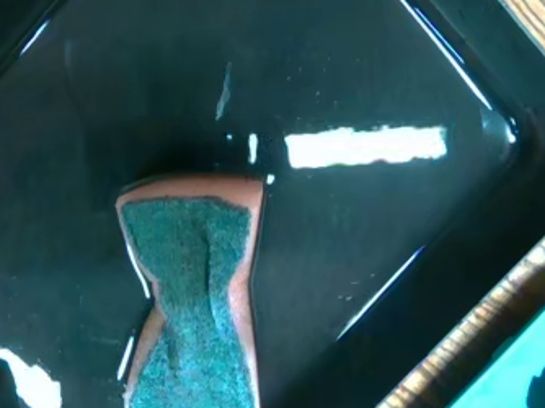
Operator: If the sponge slid sideways at a constant speed, which way, left or right, would get it out of the photo sooner?
Robot: left
Operator: In a horizontally flipped print of this photo, which half, left or right, should you tell a friend to check for the sponge?
Robot: right
